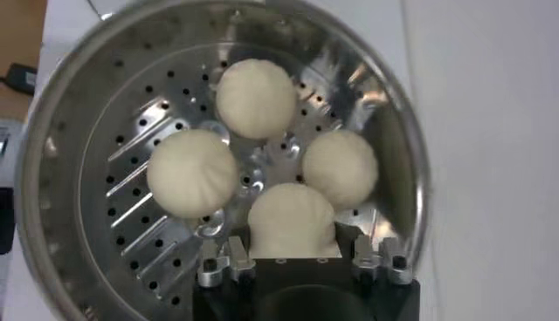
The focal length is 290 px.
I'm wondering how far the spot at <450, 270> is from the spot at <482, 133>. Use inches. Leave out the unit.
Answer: 9.8
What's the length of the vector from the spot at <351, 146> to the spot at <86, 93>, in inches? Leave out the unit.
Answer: 8.8
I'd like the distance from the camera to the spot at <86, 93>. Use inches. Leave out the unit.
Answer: 8.9
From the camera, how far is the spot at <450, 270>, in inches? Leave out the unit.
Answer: 18.0
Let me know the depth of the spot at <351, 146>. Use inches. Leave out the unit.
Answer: 10.4
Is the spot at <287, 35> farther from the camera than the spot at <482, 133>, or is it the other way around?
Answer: spot at <482, 133>
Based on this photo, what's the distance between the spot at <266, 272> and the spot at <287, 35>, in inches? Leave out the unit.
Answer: 8.7
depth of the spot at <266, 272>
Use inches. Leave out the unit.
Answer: 6.0
